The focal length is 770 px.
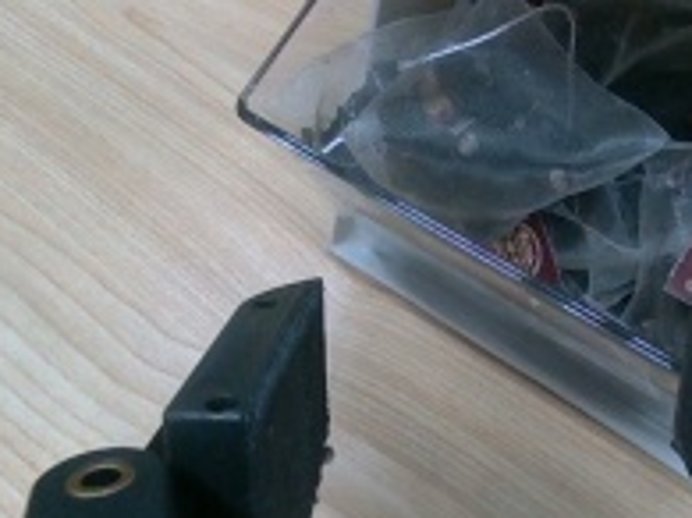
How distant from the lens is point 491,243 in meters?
0.16

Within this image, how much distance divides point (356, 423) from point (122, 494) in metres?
0.14

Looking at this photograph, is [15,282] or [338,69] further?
[15,282]

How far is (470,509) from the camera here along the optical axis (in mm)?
184

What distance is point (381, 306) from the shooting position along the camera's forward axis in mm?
227

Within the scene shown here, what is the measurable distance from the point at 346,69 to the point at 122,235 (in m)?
0.11

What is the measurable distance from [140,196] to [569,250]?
15.2 centimetres

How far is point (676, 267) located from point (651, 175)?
0.02 meters

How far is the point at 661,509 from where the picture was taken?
0.18 meters

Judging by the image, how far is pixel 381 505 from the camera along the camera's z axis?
18.5cm

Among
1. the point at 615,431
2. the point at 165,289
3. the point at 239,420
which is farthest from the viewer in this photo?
the point at 165,289

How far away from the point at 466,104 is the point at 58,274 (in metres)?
0.14

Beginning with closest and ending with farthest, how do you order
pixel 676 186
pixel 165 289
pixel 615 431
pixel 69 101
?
1. pixel 676 186
2. pixel 615 431
3. pixel 165 289
4. pixel 69 101

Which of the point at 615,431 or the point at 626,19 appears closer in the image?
the point at 626,19

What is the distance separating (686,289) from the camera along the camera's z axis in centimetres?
13.6

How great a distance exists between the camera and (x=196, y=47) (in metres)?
0.31

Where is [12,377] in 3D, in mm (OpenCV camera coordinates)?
(-88, 32, 214)

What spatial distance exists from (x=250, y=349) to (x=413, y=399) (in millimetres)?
127

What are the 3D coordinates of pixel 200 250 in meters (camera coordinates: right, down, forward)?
(-0.044, -0.002, 0.243)

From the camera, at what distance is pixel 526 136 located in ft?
0.48

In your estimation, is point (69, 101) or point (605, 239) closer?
point (605, 239)

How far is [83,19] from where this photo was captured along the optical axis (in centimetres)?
32.8

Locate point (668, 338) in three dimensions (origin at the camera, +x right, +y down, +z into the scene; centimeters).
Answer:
(6.1, 1.5, 14.0)
